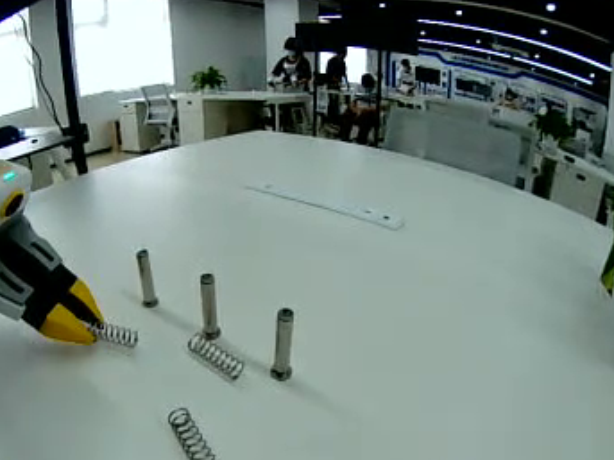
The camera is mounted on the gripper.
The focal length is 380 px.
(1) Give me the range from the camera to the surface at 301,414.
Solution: About 9.4 inches from the camera.
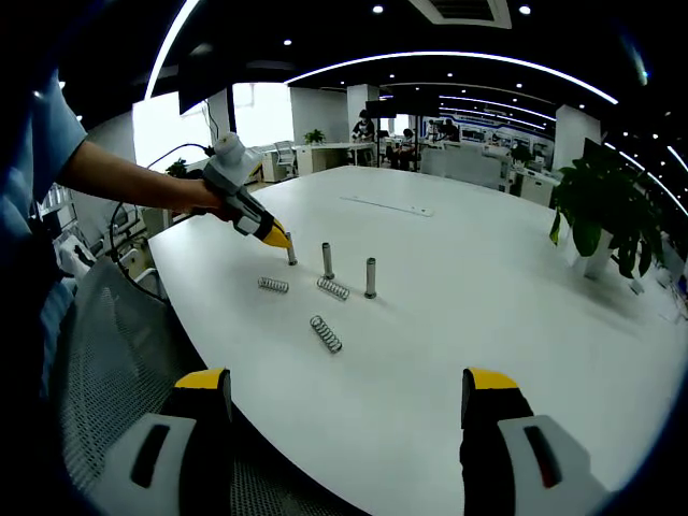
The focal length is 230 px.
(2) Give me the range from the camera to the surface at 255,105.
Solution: About 146.1 inches from the camera.
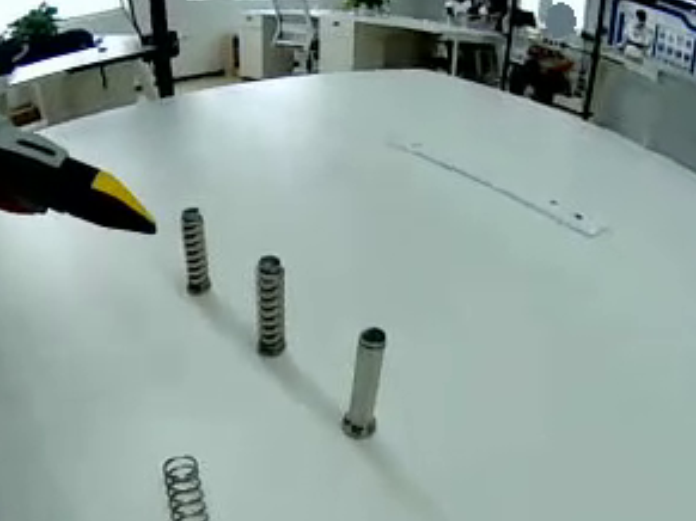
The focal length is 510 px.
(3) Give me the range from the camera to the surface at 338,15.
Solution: About 144.4 inches from the camera.
